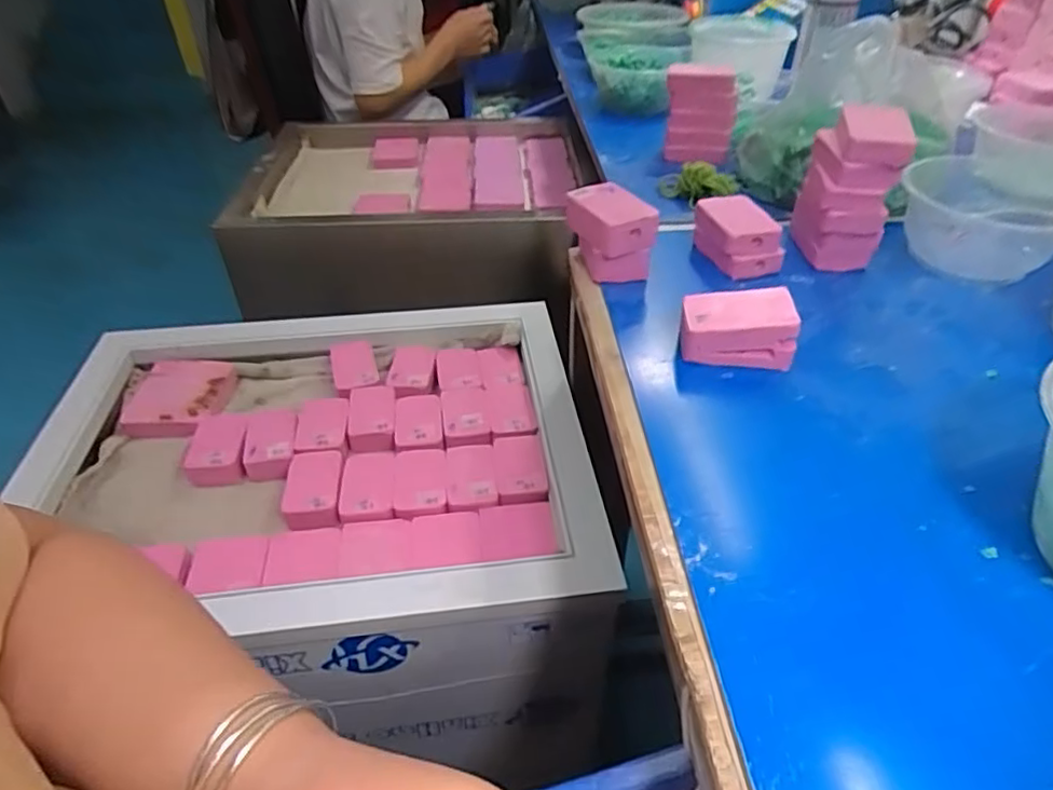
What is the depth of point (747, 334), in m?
0.42
